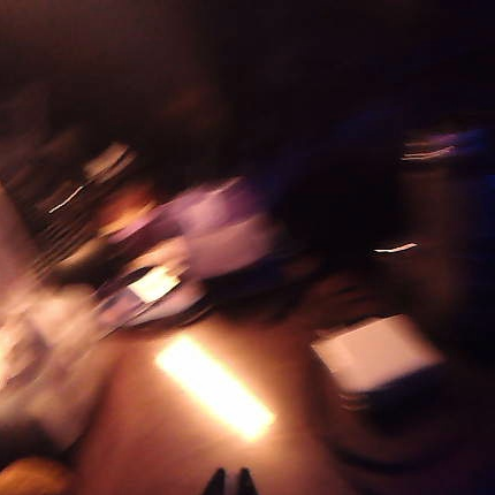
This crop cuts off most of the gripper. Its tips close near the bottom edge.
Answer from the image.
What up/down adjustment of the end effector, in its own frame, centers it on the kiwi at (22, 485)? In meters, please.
down by 0.266 meters
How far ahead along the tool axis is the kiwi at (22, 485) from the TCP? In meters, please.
0.193 meters
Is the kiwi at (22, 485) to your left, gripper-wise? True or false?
true
